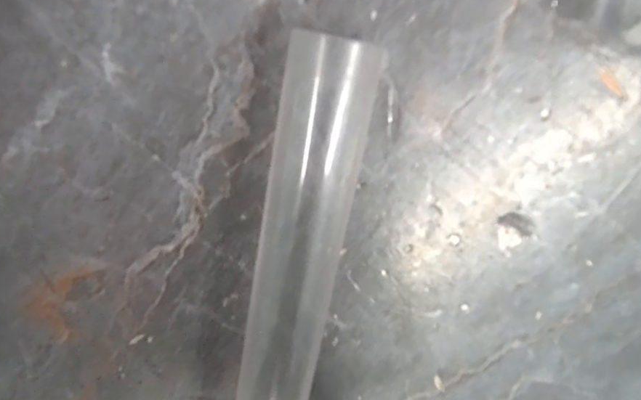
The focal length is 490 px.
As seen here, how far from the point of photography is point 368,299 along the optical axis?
102 mm

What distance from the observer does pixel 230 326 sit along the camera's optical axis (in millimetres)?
101

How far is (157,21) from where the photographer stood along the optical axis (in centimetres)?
8.1

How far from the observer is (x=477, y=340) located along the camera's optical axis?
0.11 m

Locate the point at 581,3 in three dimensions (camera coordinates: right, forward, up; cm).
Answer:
(4.4, 8.7, 3.1)

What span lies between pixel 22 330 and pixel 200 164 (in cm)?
5.2

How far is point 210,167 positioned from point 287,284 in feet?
0.09

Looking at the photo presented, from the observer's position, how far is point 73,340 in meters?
0.10

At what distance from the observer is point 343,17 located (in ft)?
0.28

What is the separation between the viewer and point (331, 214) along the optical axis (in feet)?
0.31

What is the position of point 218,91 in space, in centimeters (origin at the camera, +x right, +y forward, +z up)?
(-1.8, 8.6, 1.8)

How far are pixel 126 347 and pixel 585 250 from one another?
96mm

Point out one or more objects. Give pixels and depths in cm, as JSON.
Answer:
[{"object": "worktop", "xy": [632, 377], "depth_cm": 11.3}, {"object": "open-mouthed test tube", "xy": [293, 302], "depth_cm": 10.0}]

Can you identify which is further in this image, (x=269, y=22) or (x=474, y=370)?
(x=474, y=370)

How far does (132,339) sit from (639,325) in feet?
0.35

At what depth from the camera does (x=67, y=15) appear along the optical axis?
0.08 m
